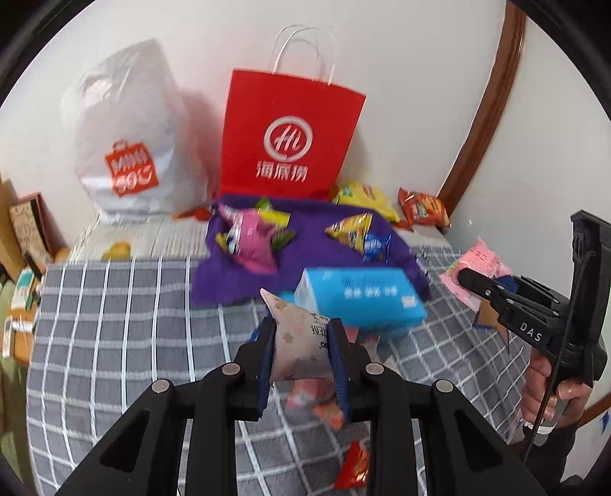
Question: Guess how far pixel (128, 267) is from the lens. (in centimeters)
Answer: Approx. 26.5 centimeters.

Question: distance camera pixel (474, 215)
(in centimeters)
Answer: Approx. 58.5 centimeters.

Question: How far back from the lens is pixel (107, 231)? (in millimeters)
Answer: Approx. 315 millimeters.

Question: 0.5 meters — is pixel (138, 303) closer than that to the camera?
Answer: Yes.

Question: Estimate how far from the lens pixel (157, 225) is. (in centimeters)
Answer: Approx. 35.8 centimeters.

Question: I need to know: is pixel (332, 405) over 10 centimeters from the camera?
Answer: Yes.

